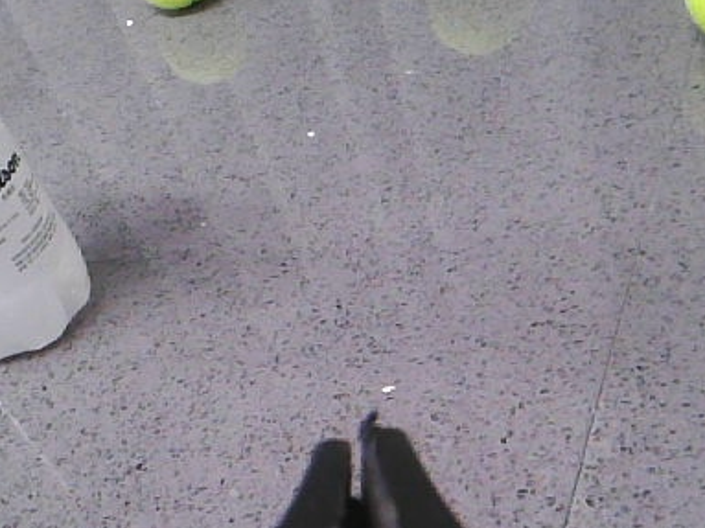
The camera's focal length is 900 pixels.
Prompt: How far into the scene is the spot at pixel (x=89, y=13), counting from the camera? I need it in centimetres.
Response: ~72.3 centimetres

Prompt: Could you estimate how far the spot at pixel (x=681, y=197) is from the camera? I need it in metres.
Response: ~0.407 metres

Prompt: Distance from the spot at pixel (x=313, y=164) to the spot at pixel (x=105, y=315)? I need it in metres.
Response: ~0.137 metres

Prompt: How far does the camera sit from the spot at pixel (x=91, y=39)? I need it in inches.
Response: ~26.9 inches

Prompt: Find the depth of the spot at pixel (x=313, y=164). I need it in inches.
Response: ~19.4 inches

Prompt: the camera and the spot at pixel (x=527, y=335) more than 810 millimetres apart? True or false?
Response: False

